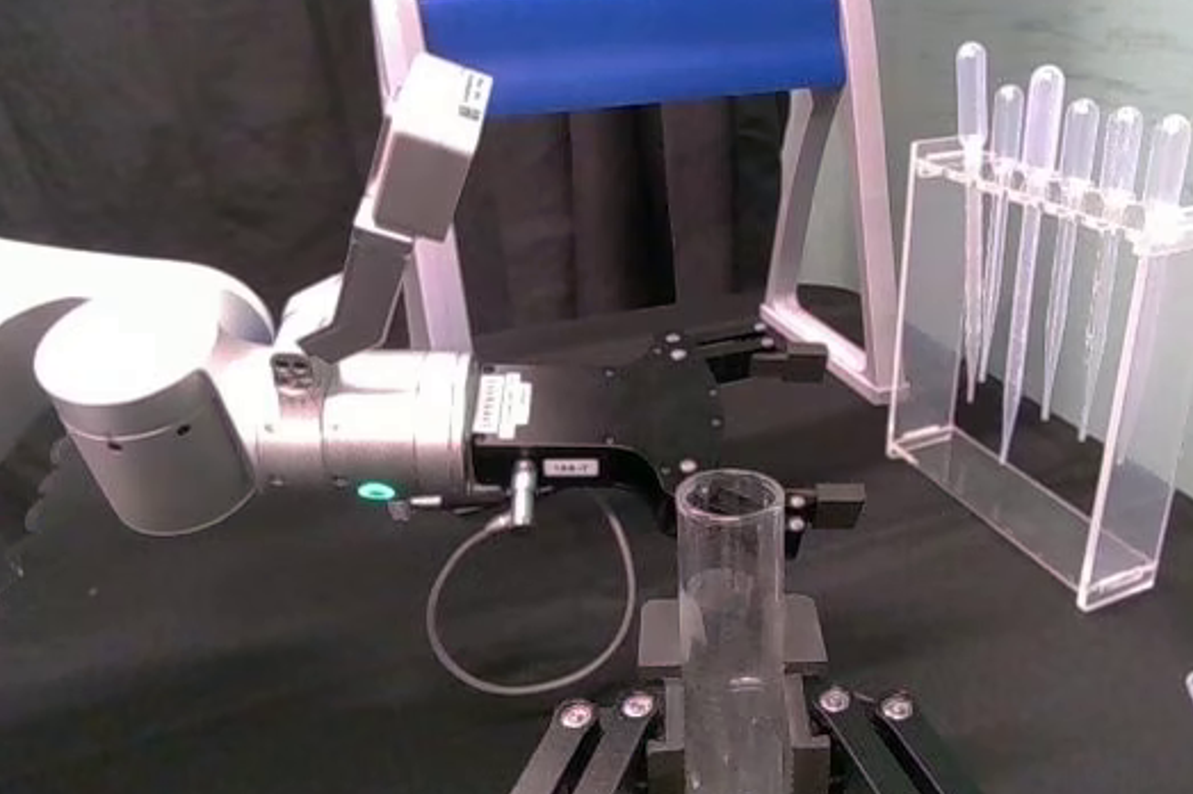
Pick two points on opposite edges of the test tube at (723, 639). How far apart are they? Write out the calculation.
Actual span ≈ 1.6 cm
Endpoints: (681, 640), (781, 638)
Span in pixels = √((781 - 681)² + (640 - 638)²) = 100 px
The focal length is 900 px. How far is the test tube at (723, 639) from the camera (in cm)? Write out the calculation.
Depth = focal length · actual span / span in pixels = 900 · 1.6 / 100 = 14.4 cm
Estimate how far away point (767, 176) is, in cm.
89.7
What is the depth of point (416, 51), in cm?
45.9
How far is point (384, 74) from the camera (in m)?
0.462
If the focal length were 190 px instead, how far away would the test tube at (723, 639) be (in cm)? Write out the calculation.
Depth = focal length · actual span / span in pixels = 190 · 1.6 / 100 = 3.0 cm
